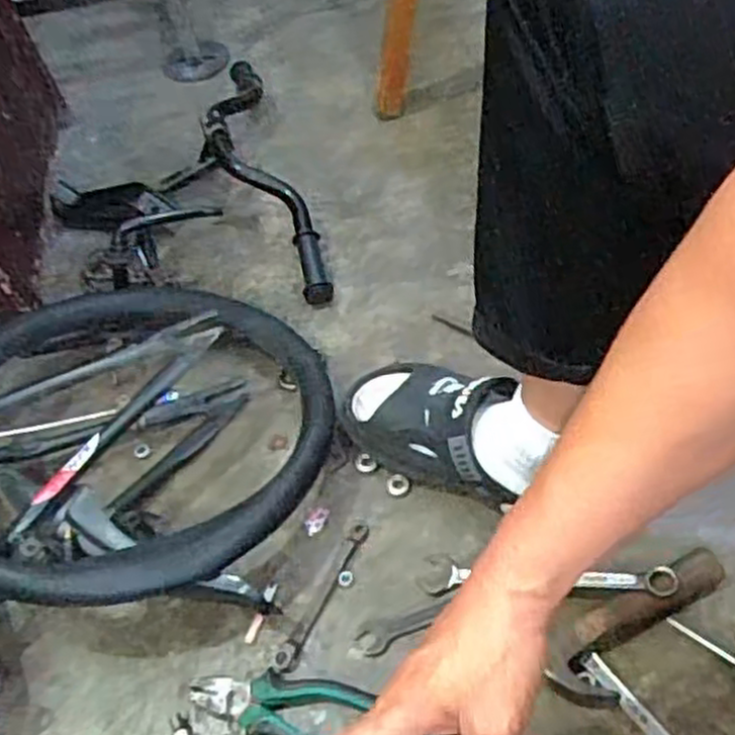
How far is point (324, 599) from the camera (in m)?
0.674
